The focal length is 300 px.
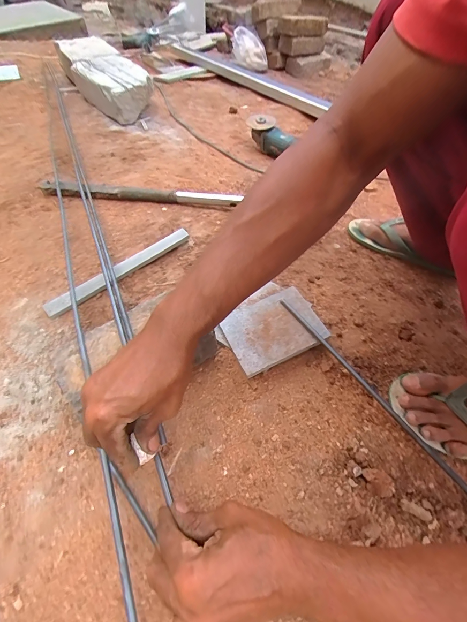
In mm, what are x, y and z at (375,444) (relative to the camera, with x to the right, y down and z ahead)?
(193, 181, 411)

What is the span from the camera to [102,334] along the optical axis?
42.9 cm

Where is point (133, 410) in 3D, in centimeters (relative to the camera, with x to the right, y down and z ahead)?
(-8.4, 8.4, 25.5)

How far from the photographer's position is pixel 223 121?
3.642 ft

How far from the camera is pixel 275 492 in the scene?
1.220 ft

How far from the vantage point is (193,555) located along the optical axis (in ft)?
0.77

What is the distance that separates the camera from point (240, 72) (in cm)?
140.3

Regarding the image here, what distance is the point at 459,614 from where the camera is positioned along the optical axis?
0.19 m

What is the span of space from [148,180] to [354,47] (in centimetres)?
220.6

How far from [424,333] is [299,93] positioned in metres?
1.24

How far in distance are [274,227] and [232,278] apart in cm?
6.0

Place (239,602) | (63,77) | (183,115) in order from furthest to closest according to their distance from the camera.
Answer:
(63,77) > (183,115) > (239,602)

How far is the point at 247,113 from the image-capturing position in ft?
3.73

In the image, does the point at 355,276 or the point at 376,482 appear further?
the point at 355,276

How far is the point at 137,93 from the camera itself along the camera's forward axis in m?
1.01

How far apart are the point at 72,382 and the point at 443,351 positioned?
0.54m

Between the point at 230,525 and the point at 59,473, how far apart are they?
0.26 m

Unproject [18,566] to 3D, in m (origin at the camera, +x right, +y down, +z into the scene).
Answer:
(-0.234, 0.279, 0.330)

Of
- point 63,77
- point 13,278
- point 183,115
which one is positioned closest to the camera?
point 13,278

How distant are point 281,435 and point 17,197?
0.80 metres

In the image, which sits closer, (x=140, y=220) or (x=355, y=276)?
(x=355, y=276)

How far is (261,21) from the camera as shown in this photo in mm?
1386

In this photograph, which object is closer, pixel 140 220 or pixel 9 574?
pixel 9 574
